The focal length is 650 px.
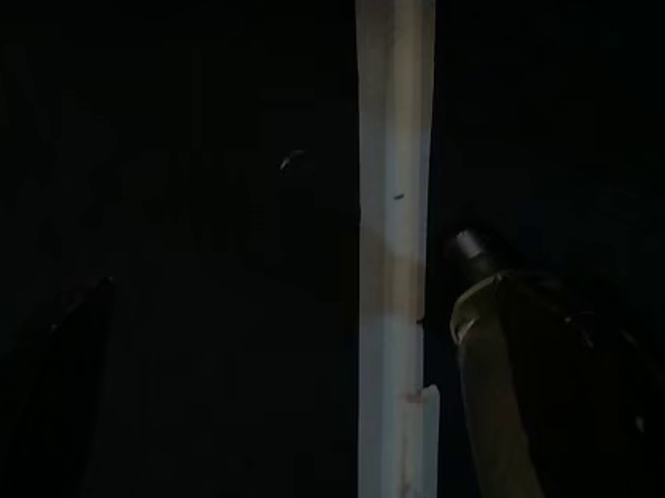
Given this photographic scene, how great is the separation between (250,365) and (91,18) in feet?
0.82

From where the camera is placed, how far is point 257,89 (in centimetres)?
39.7

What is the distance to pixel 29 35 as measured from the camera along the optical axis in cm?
39.3

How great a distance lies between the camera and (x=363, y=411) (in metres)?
0.44

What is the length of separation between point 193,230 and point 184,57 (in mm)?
111

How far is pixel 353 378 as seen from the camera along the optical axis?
43.8cm

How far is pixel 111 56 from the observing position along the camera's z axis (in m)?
0.39

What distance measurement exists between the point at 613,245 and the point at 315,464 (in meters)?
0.24

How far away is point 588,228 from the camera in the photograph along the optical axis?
42.0 cm

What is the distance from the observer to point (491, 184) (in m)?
0.42

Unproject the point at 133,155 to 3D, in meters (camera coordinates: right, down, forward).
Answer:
(-0.129, -0.061, 0.408)

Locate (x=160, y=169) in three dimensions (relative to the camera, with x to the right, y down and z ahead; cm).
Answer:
(-11.2, -5.2, 41.0)

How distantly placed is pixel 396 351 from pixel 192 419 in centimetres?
15.1

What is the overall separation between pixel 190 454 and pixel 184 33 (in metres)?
0.29

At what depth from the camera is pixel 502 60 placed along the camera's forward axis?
0.40 meters

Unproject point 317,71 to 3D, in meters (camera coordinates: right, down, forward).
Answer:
(-0.010, -0.109, 0.394)

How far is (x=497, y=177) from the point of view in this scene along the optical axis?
416mm
